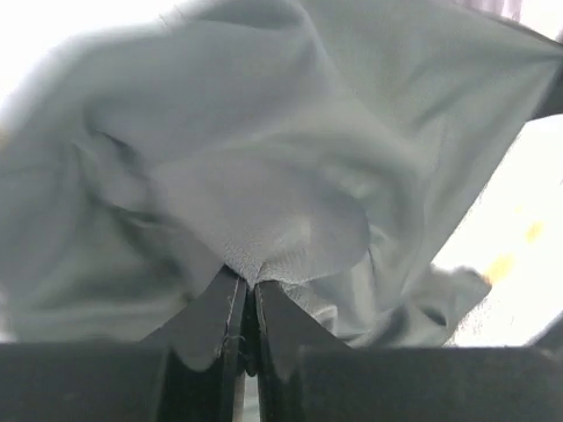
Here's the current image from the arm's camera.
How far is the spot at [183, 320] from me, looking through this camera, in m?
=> 0.088 metres.
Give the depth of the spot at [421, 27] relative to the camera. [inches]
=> 9.0 inches.
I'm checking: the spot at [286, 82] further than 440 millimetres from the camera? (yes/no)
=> No.
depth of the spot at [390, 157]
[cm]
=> 23.2 centimetres.
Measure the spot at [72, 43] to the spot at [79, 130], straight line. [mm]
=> 41 millimetres.
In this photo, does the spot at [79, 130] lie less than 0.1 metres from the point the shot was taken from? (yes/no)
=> No.
